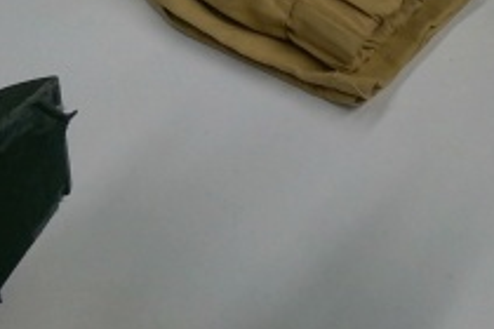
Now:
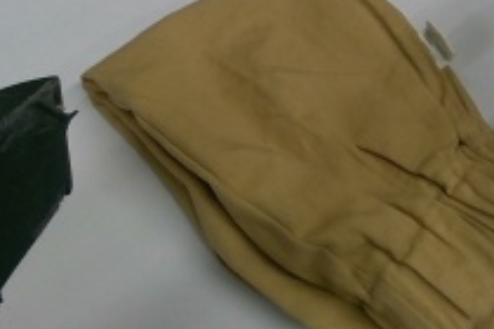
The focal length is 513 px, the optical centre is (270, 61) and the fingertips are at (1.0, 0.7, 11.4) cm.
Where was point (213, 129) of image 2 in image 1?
out of view
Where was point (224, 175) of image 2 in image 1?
out of view
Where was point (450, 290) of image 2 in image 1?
out of view
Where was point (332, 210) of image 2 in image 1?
out of view
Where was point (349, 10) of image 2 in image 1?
out of view
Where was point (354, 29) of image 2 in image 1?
out of view
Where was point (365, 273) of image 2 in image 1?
[285, 0]
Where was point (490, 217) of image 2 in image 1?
out of view
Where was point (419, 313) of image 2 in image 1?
[329, 19]
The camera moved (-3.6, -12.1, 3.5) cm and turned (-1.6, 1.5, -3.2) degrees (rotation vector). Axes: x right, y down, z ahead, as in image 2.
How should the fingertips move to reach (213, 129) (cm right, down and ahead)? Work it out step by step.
Same point in image 1: out of view, so can't triangulate
Estimated depth ≈ 24.2 cm
Right of the camera = (x − centre x) × depth / focal length = (213 − 270) × 24.2 / 513 = -2.7 cm
Down from the camera = (y − centre y) × depth / focal length = (129 − 61) × 24.2 / 513 = 3.2 cm
From the fingertips = (right, down, depth) − fingertips = (-2.7, 3.2, 24.2) − (1.0, 0.7, 11.4) = (-3.7, 2.5, 12.8) cm
Between the fingers? no
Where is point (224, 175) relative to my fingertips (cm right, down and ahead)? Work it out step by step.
Same point in image 1: out of view, so can't triangulate
Estimated depth ≈ 22.1 cm
Right of the camera = (x − centre x) × depth / focal length = (224 − 270) × 22.1 / 513 = -2.0 cm
Down from the camera = (y − centre y) × depth / focal length = (175 − 61) × 22.1 / 513 = 4.9 cm
From the fingertips = (right, down, depth) − fingertips = (-2.0, 4.9, 22.1) − (1.0, 0.7, 11.4) = (-3.0, 4.2, 10.7) cm
Between the fingers? no
